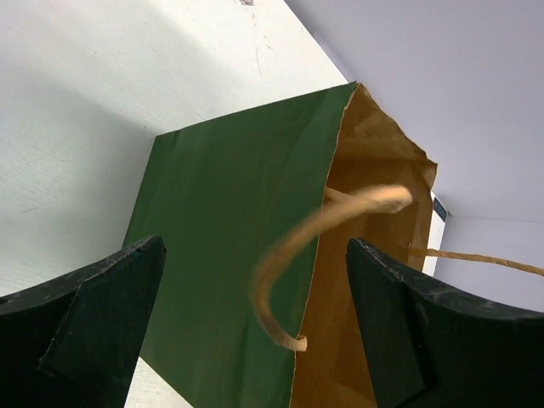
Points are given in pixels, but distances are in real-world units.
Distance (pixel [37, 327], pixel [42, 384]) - 14 mm
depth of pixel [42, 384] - 73 mm
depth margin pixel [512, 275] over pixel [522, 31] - 419 mm
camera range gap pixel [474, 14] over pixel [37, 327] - 363 mm
